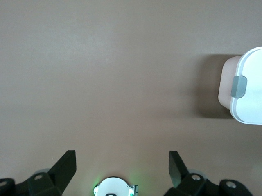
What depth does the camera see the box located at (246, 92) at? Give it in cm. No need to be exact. 48 cm
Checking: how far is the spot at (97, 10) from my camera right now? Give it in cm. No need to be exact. 58 cm
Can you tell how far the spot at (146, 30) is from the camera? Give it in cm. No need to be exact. 59 cm
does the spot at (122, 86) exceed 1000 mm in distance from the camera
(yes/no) no
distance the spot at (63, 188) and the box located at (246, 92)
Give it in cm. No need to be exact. 54 cm
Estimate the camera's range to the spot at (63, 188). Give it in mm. 126 mm
